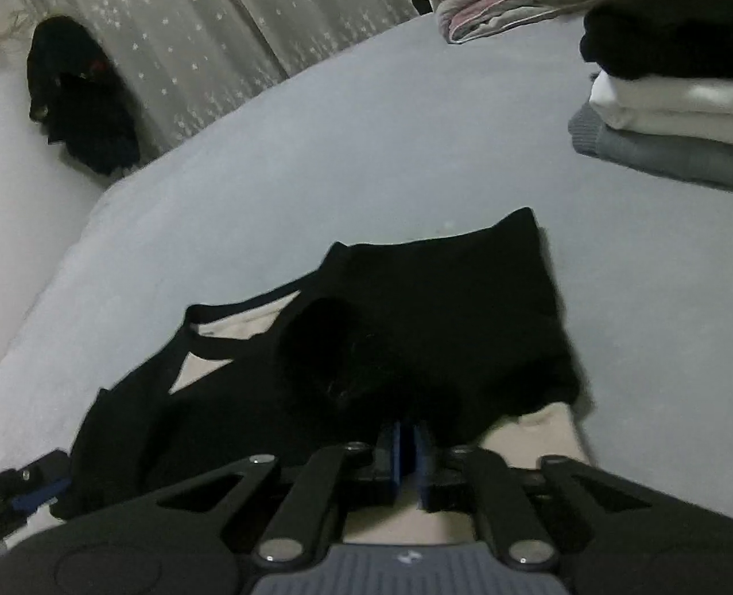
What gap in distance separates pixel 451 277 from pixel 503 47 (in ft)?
1.659

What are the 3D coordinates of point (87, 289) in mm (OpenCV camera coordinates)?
(-561, -25, 728)

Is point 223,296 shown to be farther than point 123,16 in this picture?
No

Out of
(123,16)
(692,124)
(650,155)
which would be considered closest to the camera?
(692,124)

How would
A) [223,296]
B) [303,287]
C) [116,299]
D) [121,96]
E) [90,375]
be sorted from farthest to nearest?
1. [121,96]
2. [116,299]
3. [90,375]
4. [223,296]
5. [303,287]

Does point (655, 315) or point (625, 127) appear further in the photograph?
point (625, 127)

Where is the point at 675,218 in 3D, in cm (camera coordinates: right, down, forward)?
(18.0, -5.0, 20.1)

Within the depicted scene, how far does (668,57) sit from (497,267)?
166 mm

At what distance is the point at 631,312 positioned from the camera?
179mm

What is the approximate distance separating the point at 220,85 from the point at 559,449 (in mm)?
2436

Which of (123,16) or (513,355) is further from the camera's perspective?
(123,16)

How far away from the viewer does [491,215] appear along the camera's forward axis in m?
0.279

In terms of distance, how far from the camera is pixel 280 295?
328 mm

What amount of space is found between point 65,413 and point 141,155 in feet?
7.249

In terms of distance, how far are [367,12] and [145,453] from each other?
7.244 feet

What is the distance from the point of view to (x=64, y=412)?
421 mm

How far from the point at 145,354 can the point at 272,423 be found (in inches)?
9.83

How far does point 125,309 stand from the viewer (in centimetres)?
51.2

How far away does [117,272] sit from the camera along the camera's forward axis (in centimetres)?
66.8

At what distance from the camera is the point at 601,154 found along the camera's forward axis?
0.265 metres

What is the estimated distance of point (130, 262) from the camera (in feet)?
2.154

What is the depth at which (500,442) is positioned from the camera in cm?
15.1

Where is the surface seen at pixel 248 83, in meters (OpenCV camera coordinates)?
(-0.656, -1.162, 2.066)
